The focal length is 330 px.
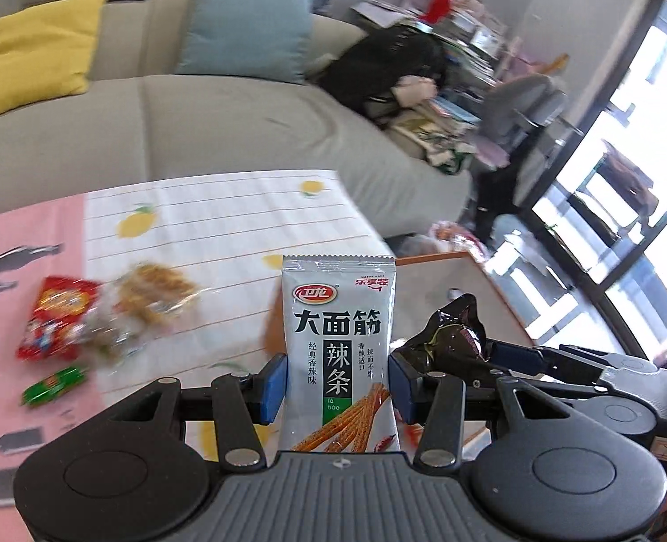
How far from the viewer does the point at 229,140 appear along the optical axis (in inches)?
25.20

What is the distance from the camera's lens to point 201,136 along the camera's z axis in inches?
24.49

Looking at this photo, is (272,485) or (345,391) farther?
(345,391)

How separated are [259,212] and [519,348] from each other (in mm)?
438

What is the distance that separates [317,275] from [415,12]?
5.809 ft

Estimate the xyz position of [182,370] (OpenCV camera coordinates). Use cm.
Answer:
(-16.1, 10.4, 31.7)

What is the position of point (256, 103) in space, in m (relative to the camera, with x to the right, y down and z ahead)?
(-0.207, -0.445, 0.788)

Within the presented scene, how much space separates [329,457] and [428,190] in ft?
3.265

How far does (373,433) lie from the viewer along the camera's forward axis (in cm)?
12.7

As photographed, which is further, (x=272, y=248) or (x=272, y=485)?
(x=272, y=248)

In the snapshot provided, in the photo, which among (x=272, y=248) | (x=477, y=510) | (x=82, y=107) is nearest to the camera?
(x=477, y=510)

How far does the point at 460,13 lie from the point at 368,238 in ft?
4.861

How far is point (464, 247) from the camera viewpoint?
98.1cm

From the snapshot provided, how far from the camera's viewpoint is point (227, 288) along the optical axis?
1.338ft

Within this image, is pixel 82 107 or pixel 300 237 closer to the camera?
pixel 300 237

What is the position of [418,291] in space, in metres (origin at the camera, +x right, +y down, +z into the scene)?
(0.123, 0.029, 0.474)

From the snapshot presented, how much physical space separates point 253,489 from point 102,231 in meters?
0.478

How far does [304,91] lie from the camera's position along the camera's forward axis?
3.148ft

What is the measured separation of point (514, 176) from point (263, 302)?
1.148 m

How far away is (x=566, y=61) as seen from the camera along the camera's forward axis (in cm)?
137.7

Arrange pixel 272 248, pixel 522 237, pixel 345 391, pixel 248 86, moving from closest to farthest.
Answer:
pixel 345 391
pixel 272 248
pixel 248 86
pixel 522 237

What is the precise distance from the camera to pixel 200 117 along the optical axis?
0.666 metres

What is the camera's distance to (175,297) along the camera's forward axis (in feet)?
1.097
